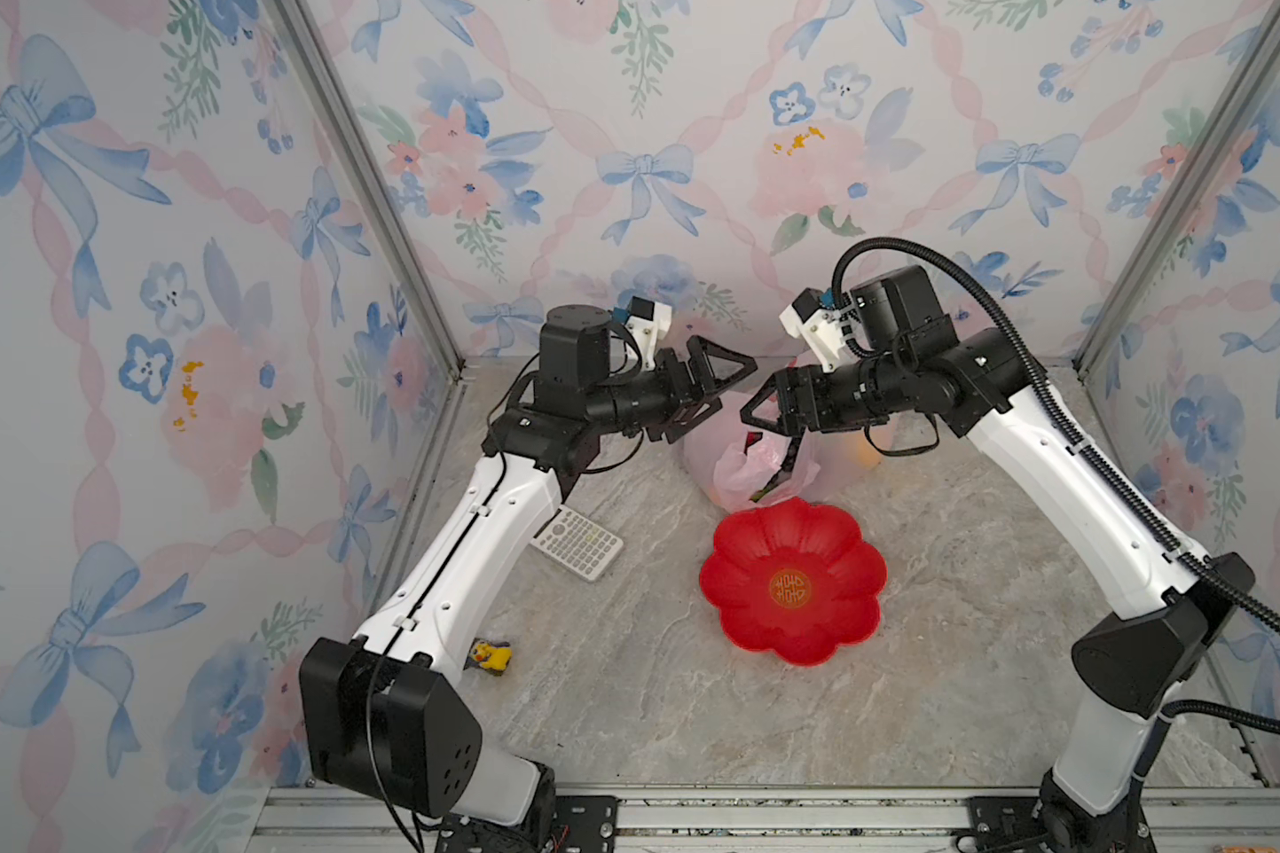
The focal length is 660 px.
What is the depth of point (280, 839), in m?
0.759
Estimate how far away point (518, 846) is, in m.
0.691
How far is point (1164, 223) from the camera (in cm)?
103.0
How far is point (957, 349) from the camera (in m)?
0.537
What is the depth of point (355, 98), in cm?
90.5
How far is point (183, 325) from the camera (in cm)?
64.1
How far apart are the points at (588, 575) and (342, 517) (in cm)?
35.2
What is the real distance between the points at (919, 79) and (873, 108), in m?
0.069
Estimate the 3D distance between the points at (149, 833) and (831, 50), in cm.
113.5
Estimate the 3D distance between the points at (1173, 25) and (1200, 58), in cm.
7.1
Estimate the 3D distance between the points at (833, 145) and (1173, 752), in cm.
91.7
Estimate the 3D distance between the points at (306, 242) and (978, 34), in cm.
91.4
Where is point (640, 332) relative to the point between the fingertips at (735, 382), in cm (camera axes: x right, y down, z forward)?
-10.2, -5.2, -2.8
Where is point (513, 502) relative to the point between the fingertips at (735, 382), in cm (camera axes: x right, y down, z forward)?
-17.4, 10.9, -22.7
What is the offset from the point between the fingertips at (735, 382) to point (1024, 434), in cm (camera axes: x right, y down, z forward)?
21.8, 5.6, -23.9
